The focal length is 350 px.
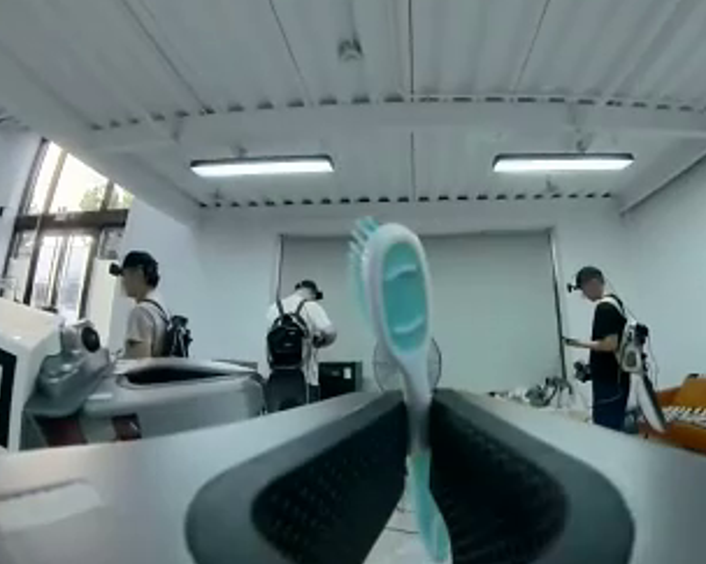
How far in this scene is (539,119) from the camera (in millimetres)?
1934

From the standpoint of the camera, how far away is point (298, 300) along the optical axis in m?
2.836

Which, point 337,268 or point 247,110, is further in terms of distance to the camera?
point 337,268

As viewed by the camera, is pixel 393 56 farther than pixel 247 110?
No

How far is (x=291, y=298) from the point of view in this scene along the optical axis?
287.9cm

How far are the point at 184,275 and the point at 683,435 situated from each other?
17.649ft

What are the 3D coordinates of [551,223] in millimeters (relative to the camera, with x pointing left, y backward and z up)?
(-2299, -3610, 627)

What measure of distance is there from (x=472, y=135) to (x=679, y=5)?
1.707m

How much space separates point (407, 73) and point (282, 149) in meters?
1.469

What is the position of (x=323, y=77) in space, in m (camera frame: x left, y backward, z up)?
(0.220, -1.967, 1.257)

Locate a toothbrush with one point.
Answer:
[393,291]

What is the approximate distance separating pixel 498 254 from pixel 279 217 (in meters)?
2.658

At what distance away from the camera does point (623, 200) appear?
3260 millimetres

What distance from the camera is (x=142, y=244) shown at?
179.01 inches

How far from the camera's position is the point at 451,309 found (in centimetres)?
385.9

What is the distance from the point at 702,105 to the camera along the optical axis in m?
1.602

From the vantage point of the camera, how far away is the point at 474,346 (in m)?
3.766

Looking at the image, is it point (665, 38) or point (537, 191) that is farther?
point (537, 191)
